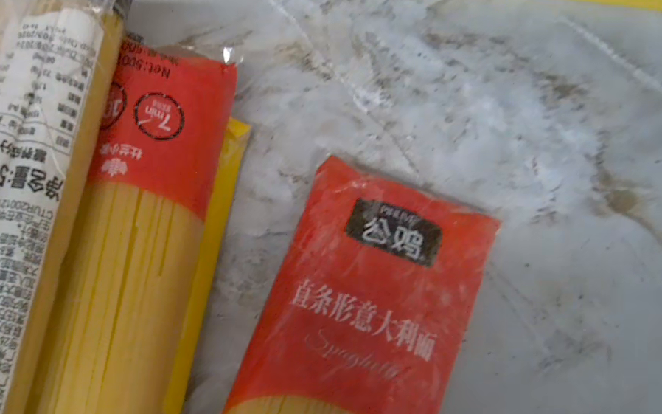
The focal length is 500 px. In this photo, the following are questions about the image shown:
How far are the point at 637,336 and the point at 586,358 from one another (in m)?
0.026

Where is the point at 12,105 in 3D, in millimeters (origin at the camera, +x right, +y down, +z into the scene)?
(-114, -34, 165)

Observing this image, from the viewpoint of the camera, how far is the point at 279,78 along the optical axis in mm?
280

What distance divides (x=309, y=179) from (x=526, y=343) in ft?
0.409

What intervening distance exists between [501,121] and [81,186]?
211mm

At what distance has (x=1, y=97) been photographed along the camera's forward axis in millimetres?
165

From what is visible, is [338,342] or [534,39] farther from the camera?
[534,39]

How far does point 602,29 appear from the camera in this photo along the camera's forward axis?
0.312m

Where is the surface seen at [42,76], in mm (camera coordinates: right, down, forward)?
(-106, -45, 172)

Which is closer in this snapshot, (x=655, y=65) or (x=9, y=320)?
(x=9, y=320)

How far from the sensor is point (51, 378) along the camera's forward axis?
0.156m

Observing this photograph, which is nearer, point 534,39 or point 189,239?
point 189,239

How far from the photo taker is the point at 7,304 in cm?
14.1

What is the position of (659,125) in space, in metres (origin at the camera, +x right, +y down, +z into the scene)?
(0.159, -0.035, 0.293)

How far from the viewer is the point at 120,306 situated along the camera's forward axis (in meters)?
0.171

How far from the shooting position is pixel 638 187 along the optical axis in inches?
10.97

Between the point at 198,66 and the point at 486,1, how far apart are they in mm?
171

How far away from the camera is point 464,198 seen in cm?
26.6

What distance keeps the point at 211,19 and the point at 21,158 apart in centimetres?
15.9

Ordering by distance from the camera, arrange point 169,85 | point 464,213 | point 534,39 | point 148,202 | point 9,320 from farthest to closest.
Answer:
1. point 534,39
2. point 464,213
3. point 169,85
4. point 148,202
5. point 9,320

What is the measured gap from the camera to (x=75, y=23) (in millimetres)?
183

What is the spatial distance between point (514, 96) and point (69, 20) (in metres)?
0.219

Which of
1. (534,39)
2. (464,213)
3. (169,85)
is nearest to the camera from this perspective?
(169,85)
